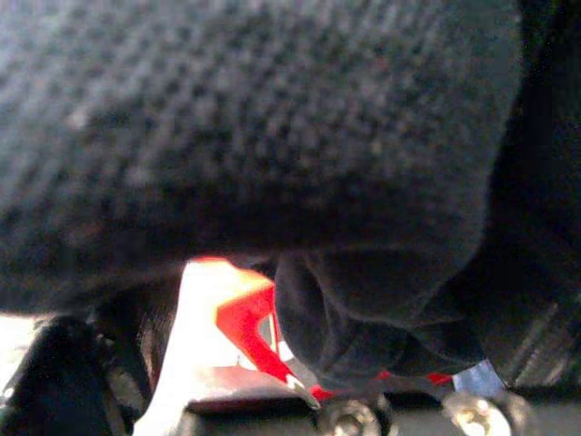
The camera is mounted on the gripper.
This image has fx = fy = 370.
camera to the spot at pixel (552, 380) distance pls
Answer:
Roughly 2.4 inches from the viewpoint.
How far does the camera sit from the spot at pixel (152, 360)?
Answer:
Maybe 2.6 inches.
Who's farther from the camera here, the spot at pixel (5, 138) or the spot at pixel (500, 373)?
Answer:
The spot at pixel (500, 373), by depth.
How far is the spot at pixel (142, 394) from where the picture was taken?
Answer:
That's 2.5 inches.
